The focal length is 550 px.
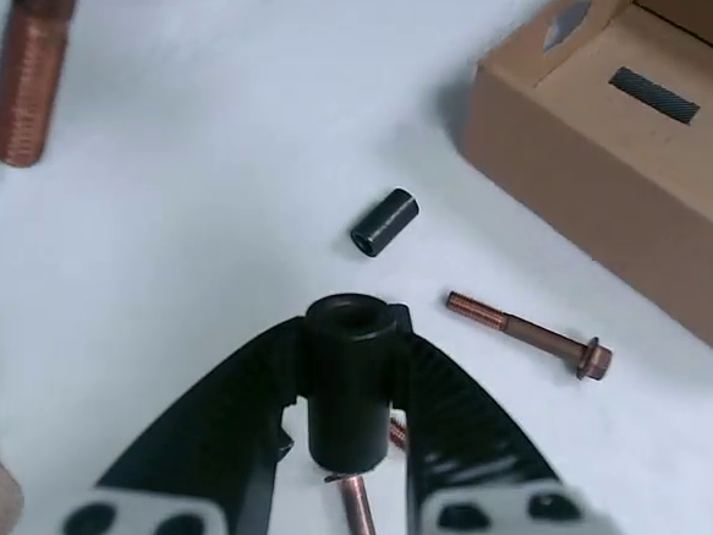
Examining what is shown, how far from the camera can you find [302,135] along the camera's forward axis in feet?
1.004

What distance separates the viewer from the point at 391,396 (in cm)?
13.3

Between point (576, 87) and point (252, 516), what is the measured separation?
0.319 m

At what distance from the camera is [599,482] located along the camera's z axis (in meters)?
0.226

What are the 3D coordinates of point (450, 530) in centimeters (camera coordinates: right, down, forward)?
(1.3, 3.5, 7.5)

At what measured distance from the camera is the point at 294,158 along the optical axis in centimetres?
29.8

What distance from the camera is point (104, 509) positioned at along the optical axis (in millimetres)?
76

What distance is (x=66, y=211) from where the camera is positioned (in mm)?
279

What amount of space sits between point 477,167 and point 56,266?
0.217 m

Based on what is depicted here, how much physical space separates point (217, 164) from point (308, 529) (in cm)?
18.4

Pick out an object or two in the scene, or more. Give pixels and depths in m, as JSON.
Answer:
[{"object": "loose sleeve", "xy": [384, 223], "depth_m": 0.264}, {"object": "loose bolt", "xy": [528, 336], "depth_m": 0.246}, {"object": "black sleeve", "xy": [351, 377], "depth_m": 0.125}, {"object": "bolt shaft", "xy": [360, 519], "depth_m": 0.208}]

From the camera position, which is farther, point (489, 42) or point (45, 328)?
point (489, 42)

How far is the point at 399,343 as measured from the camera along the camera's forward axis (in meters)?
0.129

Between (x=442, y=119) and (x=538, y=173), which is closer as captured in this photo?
(x=538, y=173)

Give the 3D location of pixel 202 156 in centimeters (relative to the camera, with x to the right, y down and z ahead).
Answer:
(-8.3, -6.0, 29.7)

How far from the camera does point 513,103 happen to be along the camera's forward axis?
0.814ft

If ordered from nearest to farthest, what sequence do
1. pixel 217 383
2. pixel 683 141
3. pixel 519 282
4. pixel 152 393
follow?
pixel 217 383, pixel 152 393, pixel 519 282, pixel 683 141

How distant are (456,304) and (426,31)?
0.631 feet
